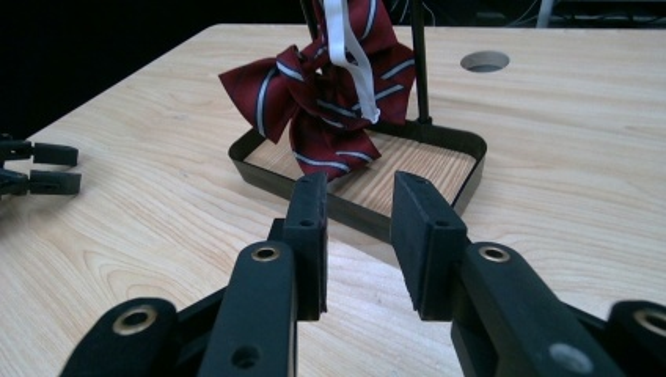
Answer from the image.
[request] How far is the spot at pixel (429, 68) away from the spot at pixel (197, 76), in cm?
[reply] approx. 34.6 cm
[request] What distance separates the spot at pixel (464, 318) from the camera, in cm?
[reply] approx. 7.3 cm
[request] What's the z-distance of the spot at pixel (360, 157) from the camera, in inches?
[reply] approx. 9.9 in
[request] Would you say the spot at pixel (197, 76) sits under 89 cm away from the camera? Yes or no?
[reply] yes
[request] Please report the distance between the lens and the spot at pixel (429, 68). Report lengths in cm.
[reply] approx. 38.5 cm
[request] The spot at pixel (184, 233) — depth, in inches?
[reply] approx. 11.2 in
